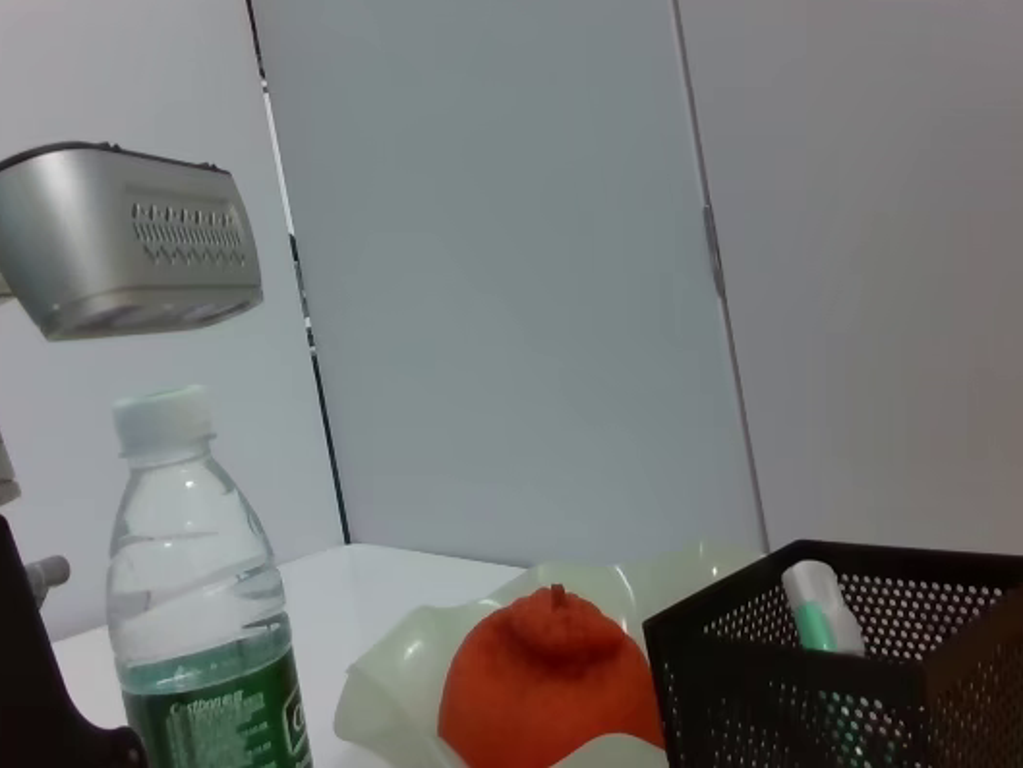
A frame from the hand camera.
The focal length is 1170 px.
I'd like the real length of the cap at (171, 418), please. Report lengths in centimeters.
Answer: 3.1 cm.
4 cm: is the cap at (171, 418) wider than that? Yes or no?
Answer: No.
How far is the cap at (171, 418) from me, looking through this camera? Report lengths in centimeters.
Answer: 39.6 cm.
Can you measure the bottle at (196, 592) to the cap at (171, 418)? Report lengths in centimeters.
Answer: 5.8 cm.
